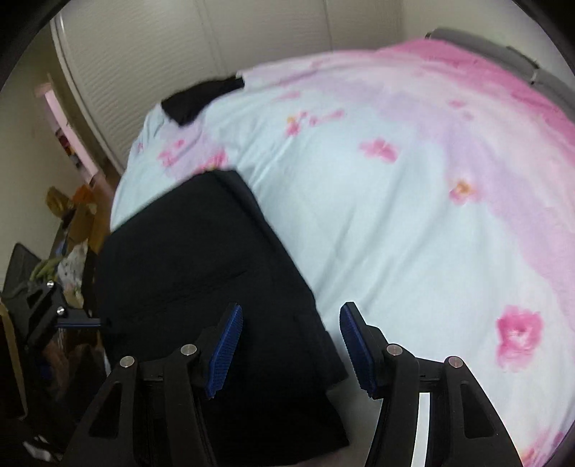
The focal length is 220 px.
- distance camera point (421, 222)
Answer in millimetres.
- 209 mm
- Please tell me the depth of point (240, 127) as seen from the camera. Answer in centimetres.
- 42.3 cm
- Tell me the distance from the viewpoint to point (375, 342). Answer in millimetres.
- 82 mm
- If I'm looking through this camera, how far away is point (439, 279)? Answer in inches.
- 6.9 in
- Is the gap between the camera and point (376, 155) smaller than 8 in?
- no
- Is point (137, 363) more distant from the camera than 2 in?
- yes
